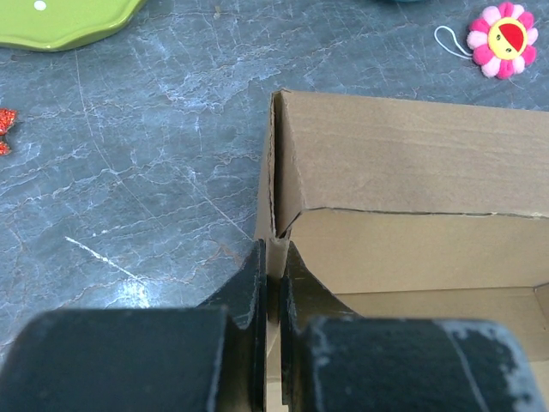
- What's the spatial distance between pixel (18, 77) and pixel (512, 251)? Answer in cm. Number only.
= 38.3
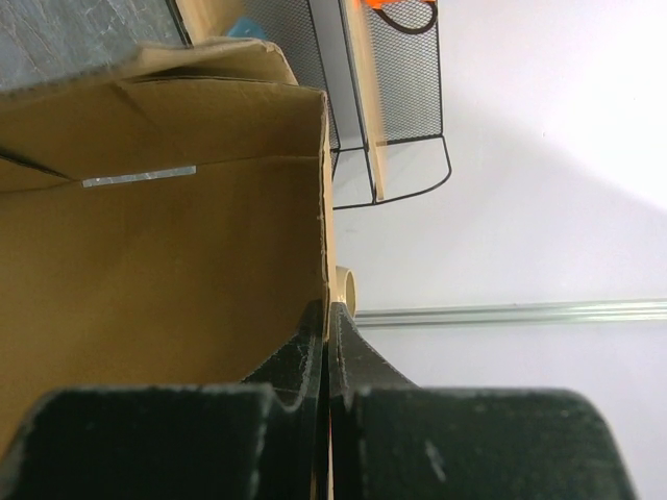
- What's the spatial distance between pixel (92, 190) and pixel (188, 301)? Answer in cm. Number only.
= 6.5
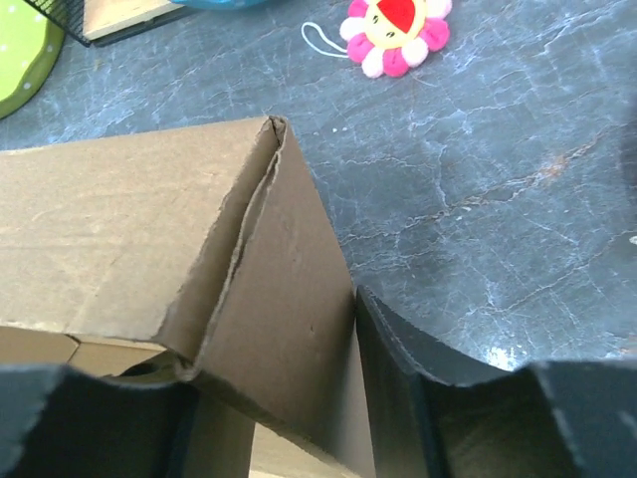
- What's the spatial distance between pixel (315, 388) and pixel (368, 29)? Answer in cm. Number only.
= 23.6
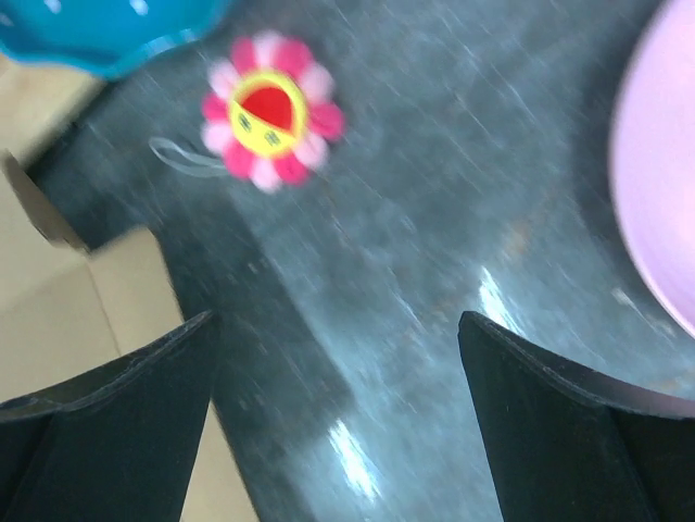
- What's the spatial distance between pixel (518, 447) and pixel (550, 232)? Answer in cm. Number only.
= 13.3
